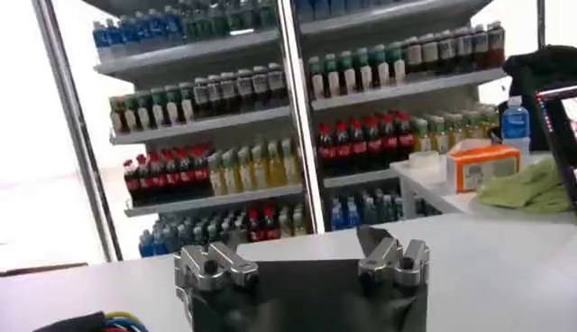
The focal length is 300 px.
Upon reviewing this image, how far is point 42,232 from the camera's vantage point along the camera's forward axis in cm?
226.5

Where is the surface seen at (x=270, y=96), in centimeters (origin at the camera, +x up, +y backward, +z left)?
(35.4, -139.9, 10.3)

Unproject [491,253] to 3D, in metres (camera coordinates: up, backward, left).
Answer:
(-0.129, -0.469, -0.318)

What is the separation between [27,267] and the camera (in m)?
2.327

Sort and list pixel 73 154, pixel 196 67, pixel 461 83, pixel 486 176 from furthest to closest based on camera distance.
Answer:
pixel 73 154
pixel 196 67
pixel 461 83
pixel 486 176

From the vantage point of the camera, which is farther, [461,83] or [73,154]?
[73,154]

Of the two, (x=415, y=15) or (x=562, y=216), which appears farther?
(x=415, y=15)

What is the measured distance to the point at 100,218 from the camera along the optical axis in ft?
7.104

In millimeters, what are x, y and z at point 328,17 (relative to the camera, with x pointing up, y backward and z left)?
(692, -1335, -165)

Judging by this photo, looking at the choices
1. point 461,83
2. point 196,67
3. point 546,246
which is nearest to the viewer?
point 546,246

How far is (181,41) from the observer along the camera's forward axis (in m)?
1.410

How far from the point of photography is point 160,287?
1.744ft

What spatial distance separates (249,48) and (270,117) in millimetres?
366

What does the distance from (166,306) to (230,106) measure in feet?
3.531

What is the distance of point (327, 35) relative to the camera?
142.0 cm

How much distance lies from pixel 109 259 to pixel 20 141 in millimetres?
1065

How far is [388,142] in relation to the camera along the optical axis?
134.2 cm

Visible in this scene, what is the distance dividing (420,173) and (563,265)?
0.591 metres

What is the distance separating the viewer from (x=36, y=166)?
2.166 meters

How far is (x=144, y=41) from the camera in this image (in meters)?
1.408

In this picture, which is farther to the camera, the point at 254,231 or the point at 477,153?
the point at 254,231

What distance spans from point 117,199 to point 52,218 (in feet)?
1.851

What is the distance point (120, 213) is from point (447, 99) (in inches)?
90.50
